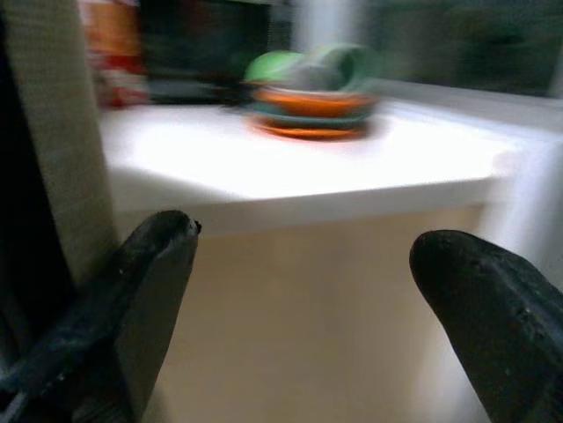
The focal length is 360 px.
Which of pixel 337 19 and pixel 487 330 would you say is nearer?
pixel 487 330

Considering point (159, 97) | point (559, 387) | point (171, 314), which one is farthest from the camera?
point (159, 97)

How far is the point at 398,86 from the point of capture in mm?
840

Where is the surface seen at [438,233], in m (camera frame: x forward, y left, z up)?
(0.095, -0.042, -0.007)

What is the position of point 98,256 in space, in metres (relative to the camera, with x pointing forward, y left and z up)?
(0.073, 0.038, -0.010)

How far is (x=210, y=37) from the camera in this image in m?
0.941

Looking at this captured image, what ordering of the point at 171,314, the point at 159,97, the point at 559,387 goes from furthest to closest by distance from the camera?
1. the point at 159,97
2. the point at 171,314
3. the point at 559,387

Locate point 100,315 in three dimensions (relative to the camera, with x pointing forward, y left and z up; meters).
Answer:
(0.060, 0.030, -0.018)

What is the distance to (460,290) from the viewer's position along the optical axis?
8.2 cm

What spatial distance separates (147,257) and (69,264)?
1.4cm

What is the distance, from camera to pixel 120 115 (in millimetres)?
673

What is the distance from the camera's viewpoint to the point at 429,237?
9.4 centimetres

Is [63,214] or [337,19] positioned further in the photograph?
[337,19]

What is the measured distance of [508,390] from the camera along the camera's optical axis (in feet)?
0.220

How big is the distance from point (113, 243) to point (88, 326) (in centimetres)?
2.4

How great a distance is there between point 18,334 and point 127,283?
2.0 cm

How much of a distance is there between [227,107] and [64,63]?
71.5cm

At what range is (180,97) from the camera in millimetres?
823

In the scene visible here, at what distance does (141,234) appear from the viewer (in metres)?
0.078

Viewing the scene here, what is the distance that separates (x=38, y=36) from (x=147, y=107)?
76.5 centimetres

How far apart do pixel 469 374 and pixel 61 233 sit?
0.290ft

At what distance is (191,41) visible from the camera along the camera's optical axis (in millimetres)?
934

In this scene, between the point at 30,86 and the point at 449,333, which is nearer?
the point at 30,86
